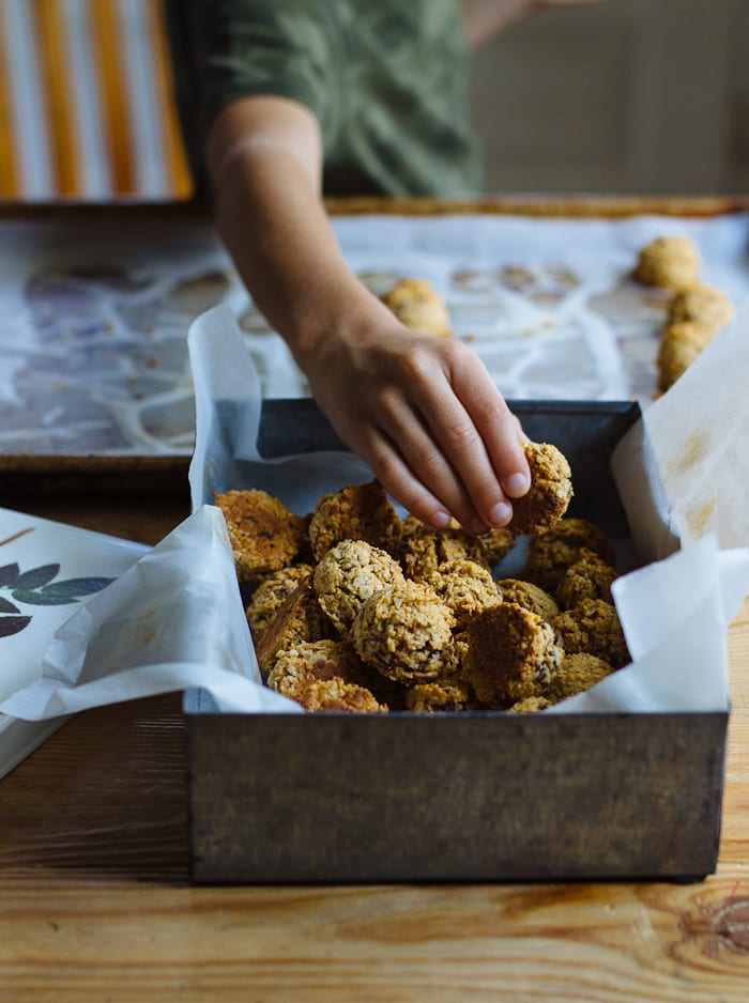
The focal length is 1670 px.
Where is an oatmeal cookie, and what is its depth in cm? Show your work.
Pixel: (323, 678)
Opposite edges: (275, 662), (386, 707)
Size in the image = sqrt((386 - 275)^2 + (707 - 662)^2) = 120 px
Physical size ≈ 5.1 cm
Distance = focal length * physical size / size in the image = 1670 * 5.1 / 120 = 71.0 cm
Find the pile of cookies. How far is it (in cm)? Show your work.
Pixel: (424, 600)
Opposite edges: (244, 587), (616, 616)
Size in the image = sqrt((616 - 244)^2 + (616 - 587)^2) = 373 px
Physical size ≈ 16.9 cm
Distance = focal length * physical size / size in the image = 1670 * 16.9 / 373 = 75.7 cm
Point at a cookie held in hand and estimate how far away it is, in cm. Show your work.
Pixel: (543, 490)
Opposite edges: (524, 535), (555, 446)
Size in the image = sqrt((555 - 524)^2 + (535 - 446)^2) = 94 px
Physical size ≈ 4.5 cm
Distance = focal length * physical size / size in the image = 1670 * 4.5 / 94 = 79.9 cm
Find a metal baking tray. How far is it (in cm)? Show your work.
Pixel: (457, 755)
Opposite edges: (192, 802), (727, 712)
Size in the image = sqrt((727 - 192)^2 + (802 - 712)^2) = 543 px
Physical size ≈ 21.5 cm
Distance = focal length * physical size / size in the image = 1670 * 21.5 / 543 = 66.1 cm
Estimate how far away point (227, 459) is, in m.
0.88
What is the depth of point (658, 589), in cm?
66.8
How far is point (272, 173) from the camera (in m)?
1.05
